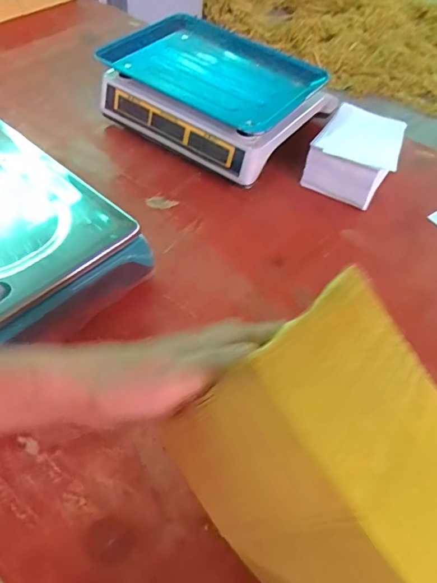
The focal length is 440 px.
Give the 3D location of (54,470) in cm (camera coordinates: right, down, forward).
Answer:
(-16.0, 17.4, 42.9)

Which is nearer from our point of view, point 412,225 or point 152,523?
point 152,523

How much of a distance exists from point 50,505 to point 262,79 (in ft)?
2.27

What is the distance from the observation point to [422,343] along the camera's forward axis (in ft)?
1.85

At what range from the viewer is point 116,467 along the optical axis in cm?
43.6

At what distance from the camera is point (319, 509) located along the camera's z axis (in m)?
0.24

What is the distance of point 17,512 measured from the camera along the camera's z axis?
404 millimetres

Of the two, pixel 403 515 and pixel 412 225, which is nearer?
pixel 403 515

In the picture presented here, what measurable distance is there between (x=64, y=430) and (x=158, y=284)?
0.681ft

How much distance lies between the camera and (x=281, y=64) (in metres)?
0.78

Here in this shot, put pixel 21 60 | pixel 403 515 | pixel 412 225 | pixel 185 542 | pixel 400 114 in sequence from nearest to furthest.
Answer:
1. pixel 403 515
2. pixel 185 542
3. pixel 412 225
4. pixel 21 60
5. pixel 400 114

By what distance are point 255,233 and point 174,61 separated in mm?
348

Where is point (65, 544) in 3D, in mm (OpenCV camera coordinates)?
(-136, 224, 391)

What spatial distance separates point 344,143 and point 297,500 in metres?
0.58

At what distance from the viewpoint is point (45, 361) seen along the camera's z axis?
0.954ft

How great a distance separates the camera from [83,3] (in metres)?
1.15

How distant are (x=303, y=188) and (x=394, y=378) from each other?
0.50 m

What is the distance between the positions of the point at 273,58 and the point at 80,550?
794 millimetres

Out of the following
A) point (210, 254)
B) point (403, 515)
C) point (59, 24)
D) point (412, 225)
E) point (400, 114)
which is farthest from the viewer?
point (400, 114)

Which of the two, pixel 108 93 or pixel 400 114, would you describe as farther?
pixel 400 114

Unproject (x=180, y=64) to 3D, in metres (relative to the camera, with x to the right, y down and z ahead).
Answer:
(-0.065, -0.385, 0.747)

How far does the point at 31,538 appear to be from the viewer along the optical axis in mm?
392

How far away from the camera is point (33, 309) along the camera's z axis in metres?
0.44
